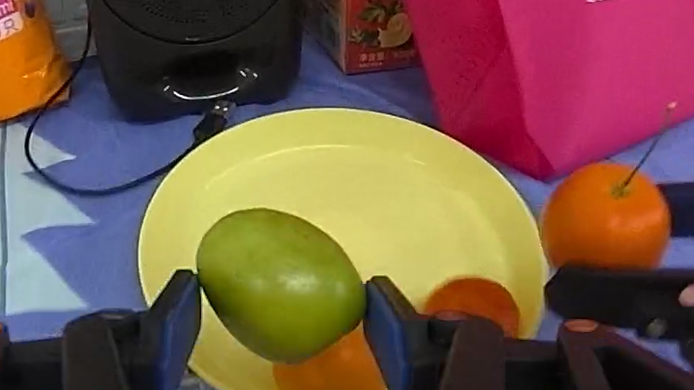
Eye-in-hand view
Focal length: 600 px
If a reach ended at the green fruit at pixel (x=284, y=288) instead of the orange at pixel (x=605, y=219), which way must the arm go to fix it, right or left?
right
If the screen darkens row by row starting at the top, which of the orange at pixel (x=605, y=219) or the green fruit at pixel (x=284, y=288) goes dark first?
the orange
A pointer held at the green fruit at pixel (x=284, y=288) should indicate the orange at pixel (x=605, y=219). Which way in the image does it aim horizontally, left or right?
right
